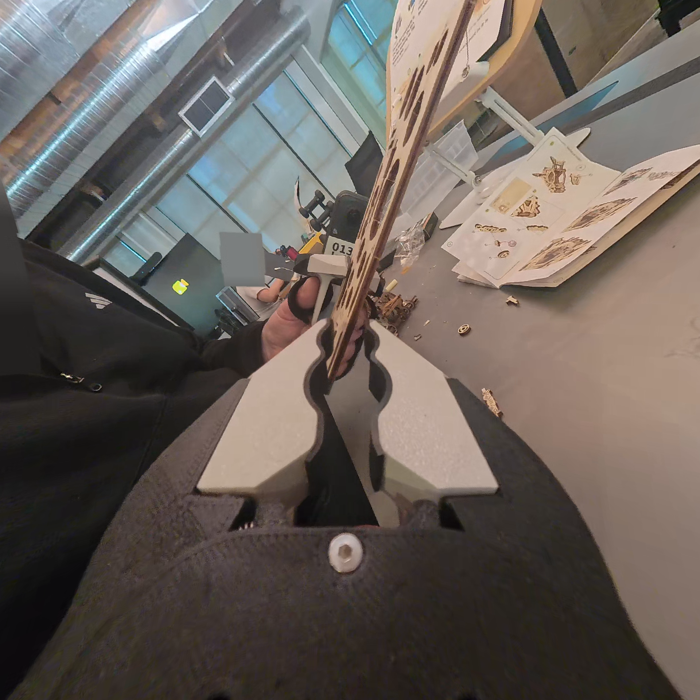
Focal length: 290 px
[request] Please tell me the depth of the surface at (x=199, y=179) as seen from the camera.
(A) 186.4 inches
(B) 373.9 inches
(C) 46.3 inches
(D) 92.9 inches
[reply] (A) 186.4 inches
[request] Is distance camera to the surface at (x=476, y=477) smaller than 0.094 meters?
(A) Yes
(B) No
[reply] (A) Yes
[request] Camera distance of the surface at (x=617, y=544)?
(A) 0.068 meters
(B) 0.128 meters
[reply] (B) 0.128 meters
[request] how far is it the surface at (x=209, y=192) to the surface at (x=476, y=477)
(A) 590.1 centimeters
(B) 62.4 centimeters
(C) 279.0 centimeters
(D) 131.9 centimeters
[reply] (A) 590.1 centimeters
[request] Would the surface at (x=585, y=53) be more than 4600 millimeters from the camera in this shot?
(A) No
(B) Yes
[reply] (A) No
